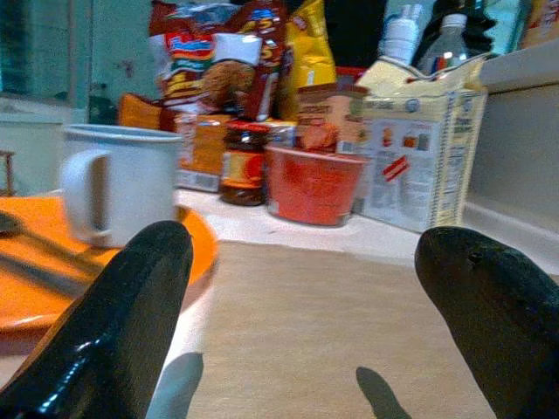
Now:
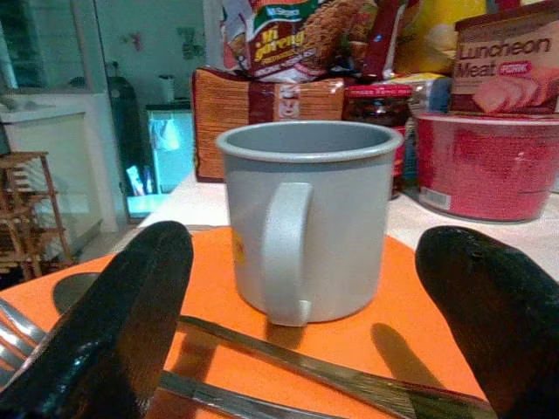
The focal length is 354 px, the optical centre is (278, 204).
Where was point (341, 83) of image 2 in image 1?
[227, 118]
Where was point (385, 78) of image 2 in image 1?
[259, 120]
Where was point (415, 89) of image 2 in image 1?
[277, 130]
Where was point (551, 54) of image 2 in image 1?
[332, 115]
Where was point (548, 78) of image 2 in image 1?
[332, 129]
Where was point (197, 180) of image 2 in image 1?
hidden
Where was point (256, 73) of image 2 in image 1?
[166, 103]
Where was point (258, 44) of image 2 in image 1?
[170, 83]
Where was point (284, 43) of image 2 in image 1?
[189, 84]
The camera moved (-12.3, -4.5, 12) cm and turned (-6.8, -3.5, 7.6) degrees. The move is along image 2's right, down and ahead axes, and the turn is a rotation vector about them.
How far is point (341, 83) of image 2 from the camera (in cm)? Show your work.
In image 1: (227, 118)
Lens distortion: small
With the camera's turn undone = (227, 118) rotated by (6.8, 3.5, -7.6) degrees = (233, 79)
Shift in x = 233 - 341 = -108 px
Pixels from centre = 233 - 278 = -45 px
Depth = (focal length × move right - pixels from centre × move ahead) / shift = (354 × (-12.3) - (-45) × 12) / (-108) = (-4354.2 - (-540)) / (-108) = -3814.2 / (-108) = 35.3 cm
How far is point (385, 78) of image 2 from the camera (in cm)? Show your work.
In image 1: (259, 120)
Lens distortion: small
With the camera's turn undone = (259, 120) rotated by (6.8, 3.5, -7.6) degrees = (266, 76)
Shift in x = 266 - 385 = -119 px
Pixels from centre = 266 - 278 = -12 px
Depth = (focal length × move right - pixels from centre × move ahead) / shift = (354 × (-12.3) - (-12) × 12) / (-119) = (-4354.2 - (-144)) / (-119) = -4210.2 / (-119) = 35.4 cm
